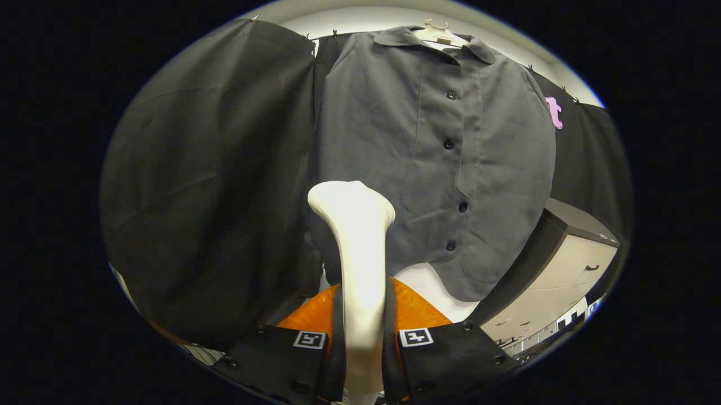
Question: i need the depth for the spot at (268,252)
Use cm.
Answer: 82.9 cm

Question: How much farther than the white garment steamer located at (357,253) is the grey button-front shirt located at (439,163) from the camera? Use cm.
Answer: 12.2 cm

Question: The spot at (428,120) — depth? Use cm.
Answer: 23.3 cm

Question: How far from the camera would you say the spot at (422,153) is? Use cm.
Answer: 25.1 cm

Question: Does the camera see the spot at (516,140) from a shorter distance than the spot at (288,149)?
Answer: Yes

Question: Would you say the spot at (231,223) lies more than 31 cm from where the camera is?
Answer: Yes

